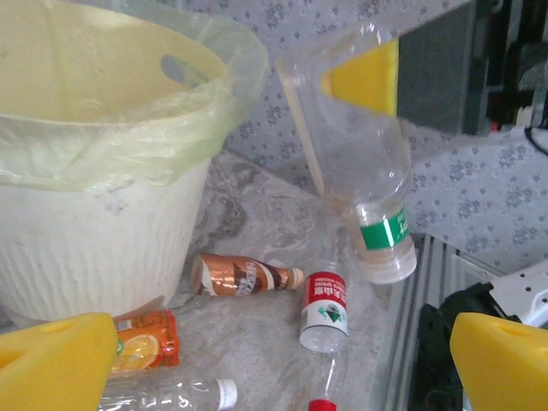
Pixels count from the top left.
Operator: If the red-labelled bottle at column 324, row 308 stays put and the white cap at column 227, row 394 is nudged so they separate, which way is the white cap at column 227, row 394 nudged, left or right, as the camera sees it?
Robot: Left.
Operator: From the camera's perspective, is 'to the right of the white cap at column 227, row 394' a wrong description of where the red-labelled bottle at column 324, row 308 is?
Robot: No.
